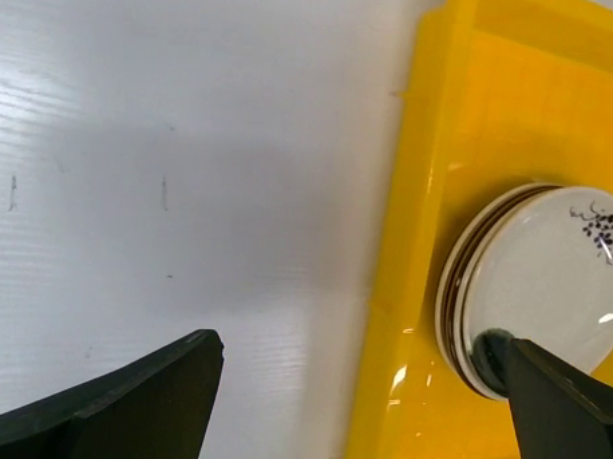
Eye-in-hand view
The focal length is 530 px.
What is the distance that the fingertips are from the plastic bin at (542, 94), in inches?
Distance is 10.7 in.
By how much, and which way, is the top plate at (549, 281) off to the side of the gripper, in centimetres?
From here, 12.1 cm right.
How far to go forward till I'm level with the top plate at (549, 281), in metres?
Approximately 0.152 m.
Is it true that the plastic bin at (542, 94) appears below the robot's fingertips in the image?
No.
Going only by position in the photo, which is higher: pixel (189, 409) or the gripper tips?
The gripper tips are higher in the photo.
